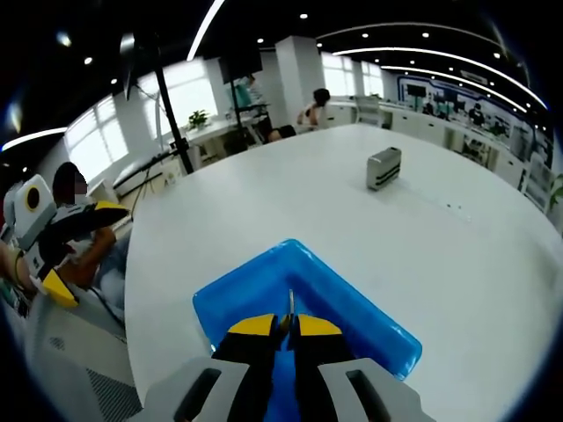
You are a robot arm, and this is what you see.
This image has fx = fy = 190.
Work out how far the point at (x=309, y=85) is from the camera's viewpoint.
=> 298.7 centimetres
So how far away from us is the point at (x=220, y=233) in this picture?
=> 30.5 centimetres
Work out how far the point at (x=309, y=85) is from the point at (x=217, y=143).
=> 231.0 centimetres
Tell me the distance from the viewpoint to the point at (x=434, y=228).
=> 23.5 centimetres
